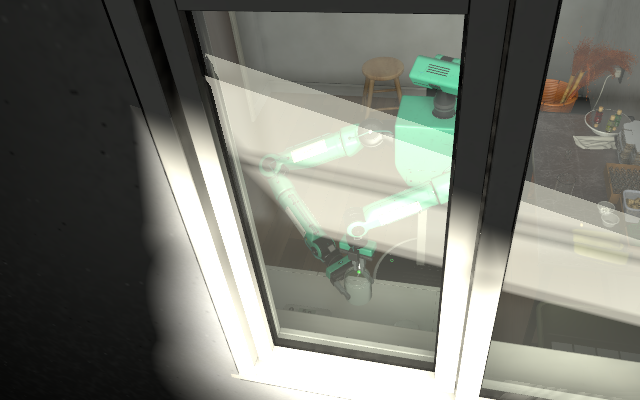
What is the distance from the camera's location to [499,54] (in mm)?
699

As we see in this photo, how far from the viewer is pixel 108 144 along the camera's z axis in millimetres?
956

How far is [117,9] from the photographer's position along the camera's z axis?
765 mm

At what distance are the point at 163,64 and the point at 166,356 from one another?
896 mm

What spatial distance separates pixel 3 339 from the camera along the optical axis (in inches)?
64.66

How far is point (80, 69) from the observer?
855 millimetres

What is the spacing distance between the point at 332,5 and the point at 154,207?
1.777 ft

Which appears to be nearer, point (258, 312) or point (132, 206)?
point (132, 206)

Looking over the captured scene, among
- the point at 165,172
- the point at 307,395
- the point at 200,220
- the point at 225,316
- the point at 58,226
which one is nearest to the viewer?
the point at 165,172

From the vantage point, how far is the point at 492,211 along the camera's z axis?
0.85 m

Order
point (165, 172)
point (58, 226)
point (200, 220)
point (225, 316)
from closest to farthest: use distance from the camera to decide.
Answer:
point (165, 172)
point (200, 220)
point (58, 226)
point (225, 316)

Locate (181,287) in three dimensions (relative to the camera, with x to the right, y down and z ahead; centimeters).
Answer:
(-30.6, 19.3, 121.2)

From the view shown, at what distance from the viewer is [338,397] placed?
138.6 centimetres

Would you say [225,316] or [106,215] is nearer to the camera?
[106,215]

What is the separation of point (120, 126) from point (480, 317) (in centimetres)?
73.3

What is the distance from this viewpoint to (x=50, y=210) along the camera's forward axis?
1132 millimetres

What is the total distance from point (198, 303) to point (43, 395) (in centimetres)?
103.4

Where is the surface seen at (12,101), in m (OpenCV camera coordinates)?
(-0.527, -0.169, 0.940)

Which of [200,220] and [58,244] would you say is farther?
[58,244]

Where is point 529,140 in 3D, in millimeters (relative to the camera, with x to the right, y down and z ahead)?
(287, -81, 750)

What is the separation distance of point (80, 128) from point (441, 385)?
3.096ft

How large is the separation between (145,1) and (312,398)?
3.446 ft

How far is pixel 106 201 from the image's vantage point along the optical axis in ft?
3.50
